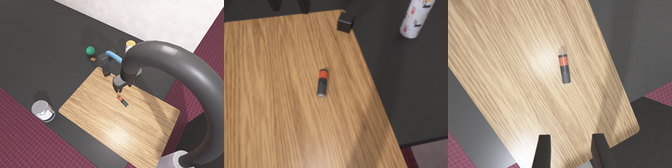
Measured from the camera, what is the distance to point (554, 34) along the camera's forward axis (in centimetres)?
34.0

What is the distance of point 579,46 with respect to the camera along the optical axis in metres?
0.354

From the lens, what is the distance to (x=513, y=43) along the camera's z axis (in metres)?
0.330

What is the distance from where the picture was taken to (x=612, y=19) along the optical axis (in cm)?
35.4

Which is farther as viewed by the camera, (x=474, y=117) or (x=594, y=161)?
(x=474, y=117)

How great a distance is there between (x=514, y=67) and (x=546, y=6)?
160mm

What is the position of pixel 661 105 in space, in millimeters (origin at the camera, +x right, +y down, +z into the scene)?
(600, 130, 838)

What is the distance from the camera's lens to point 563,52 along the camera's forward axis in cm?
35.0

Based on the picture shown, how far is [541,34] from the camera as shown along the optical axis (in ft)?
1.100

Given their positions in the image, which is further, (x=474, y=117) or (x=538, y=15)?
(x=474, y=117)

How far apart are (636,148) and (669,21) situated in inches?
21.44

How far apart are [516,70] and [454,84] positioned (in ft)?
0.473

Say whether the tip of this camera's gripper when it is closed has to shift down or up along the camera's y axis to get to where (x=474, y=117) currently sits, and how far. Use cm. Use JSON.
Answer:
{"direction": "down", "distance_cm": 3.5}

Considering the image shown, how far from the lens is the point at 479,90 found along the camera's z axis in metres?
0.338

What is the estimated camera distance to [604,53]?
36.7 cm

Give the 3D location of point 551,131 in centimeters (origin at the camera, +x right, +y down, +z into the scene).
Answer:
(-2.2, 13.0, 38.5)

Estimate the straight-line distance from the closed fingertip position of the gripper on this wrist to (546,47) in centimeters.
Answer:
26.7

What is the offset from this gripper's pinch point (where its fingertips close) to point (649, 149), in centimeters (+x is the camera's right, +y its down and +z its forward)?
(38.5, 23.9, 50.6)

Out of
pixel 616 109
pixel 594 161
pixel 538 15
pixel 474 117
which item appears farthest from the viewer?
pixel 616 109

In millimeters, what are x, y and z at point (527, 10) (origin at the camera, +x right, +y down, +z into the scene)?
(-74, -167, 321)

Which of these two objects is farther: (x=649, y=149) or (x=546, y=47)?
(x=649, y=149)

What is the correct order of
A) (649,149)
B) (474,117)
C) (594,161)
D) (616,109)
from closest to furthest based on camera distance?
(594,161), (474,117), (616,109), (649,149)

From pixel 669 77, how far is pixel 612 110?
0.634 ft

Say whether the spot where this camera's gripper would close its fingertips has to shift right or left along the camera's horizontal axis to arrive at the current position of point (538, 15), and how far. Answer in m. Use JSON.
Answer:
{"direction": "left", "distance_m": 0.059}

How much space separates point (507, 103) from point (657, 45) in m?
0.426

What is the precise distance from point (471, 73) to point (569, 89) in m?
0.237

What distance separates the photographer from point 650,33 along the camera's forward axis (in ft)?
1.233
